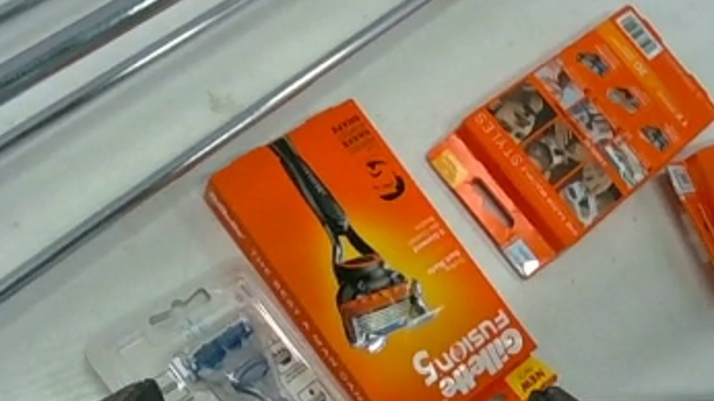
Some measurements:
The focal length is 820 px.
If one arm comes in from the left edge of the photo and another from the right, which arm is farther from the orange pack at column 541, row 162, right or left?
left

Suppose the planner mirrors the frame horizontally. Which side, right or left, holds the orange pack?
left

